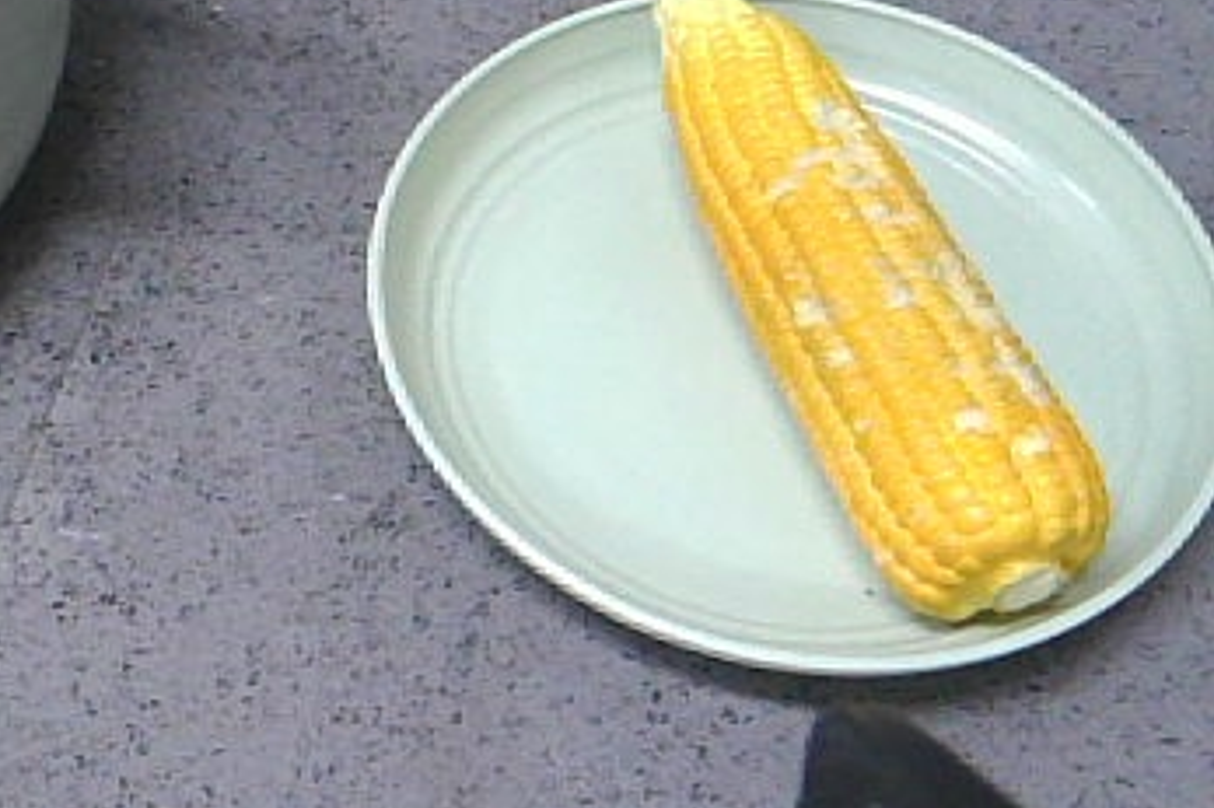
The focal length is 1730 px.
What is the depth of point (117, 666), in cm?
37.1
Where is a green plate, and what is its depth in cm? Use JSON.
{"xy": [537, 362], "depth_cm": 40.7}
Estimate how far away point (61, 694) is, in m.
0.367
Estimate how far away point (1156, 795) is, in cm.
35.7
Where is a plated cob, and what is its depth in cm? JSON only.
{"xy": [876, 299], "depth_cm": 36.4}
